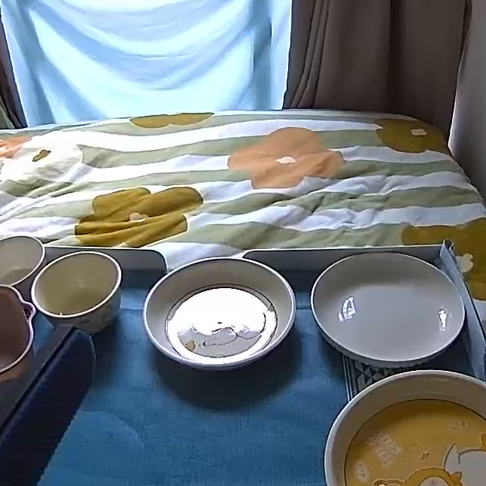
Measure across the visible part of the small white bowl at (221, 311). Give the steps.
Actual size ≈ 17.3 cm
Edge pixels: (144, 313), (294, 313)
Size in pixels = 294 - 144 = 150 px
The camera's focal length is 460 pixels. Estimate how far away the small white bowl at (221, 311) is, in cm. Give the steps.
Depth = focal length × actual size / size in pixels = 460 × 17.3 / 150 = 53.1 cm
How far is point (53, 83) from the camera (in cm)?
160.2
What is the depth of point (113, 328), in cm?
50.5
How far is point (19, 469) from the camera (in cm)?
6.4
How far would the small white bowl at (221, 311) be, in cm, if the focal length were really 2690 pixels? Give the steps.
Depth = focal length × actual size / size in pixels = 2690 × 17.3 / 150 = 310.2 cm
